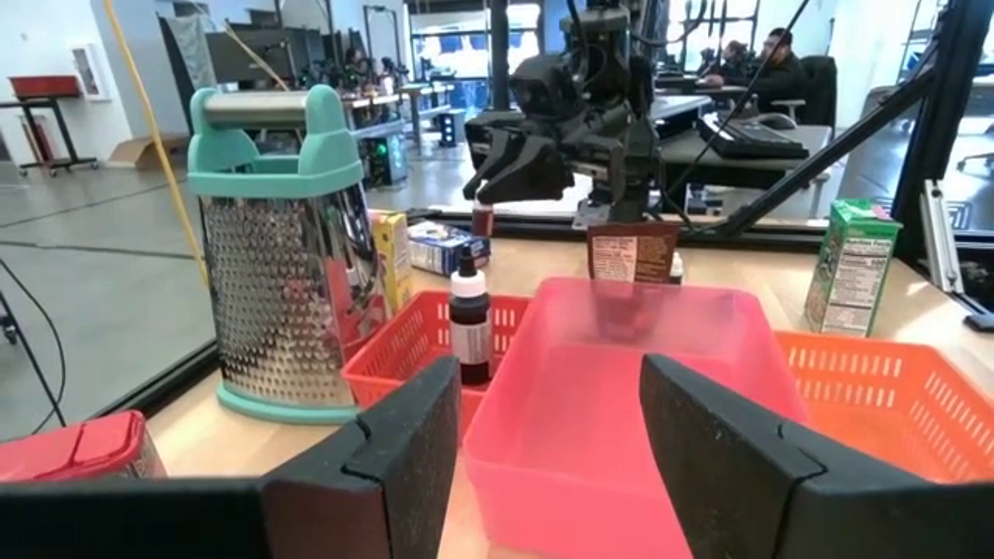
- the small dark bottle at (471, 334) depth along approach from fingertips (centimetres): 27.6
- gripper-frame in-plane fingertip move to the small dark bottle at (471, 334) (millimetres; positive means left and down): [35, 124]
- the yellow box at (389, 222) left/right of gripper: left
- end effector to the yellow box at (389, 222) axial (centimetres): 36.7
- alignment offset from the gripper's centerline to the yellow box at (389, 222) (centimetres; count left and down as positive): [11.7, 5.2]
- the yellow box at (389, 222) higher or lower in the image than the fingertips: higher
